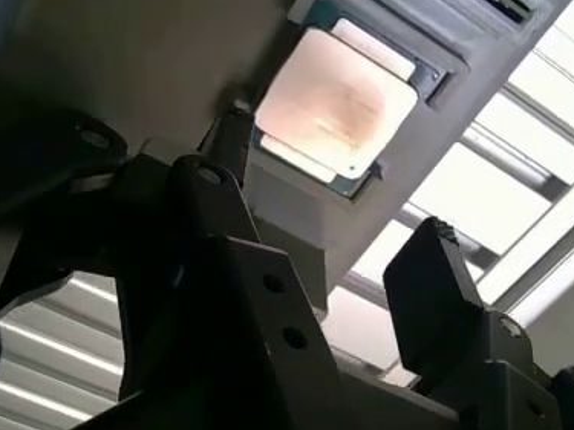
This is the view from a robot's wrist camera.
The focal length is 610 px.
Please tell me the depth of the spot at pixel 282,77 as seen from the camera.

Its depth is about 18.6cm.

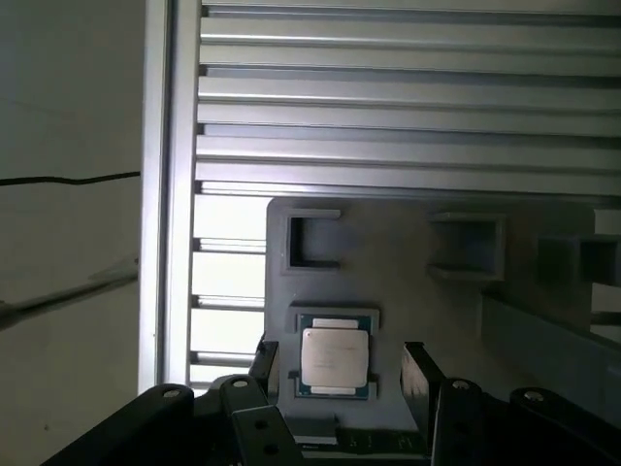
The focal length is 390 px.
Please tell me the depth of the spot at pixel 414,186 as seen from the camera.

Its depth is about 25.9cm.

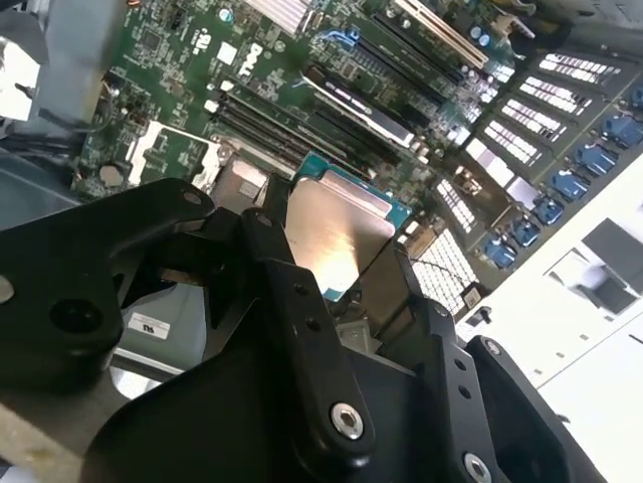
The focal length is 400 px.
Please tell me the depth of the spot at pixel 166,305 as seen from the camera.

Its depth is about 33.7cm.

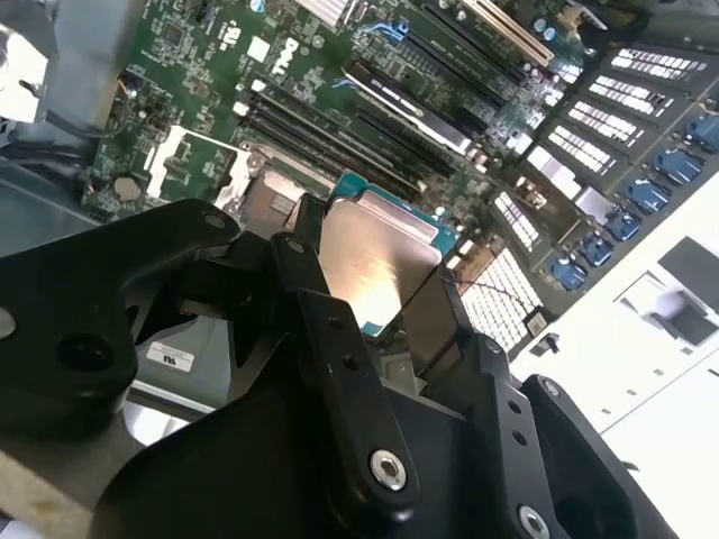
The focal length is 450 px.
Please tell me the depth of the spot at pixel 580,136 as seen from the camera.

Its depth is about 30.3cm.

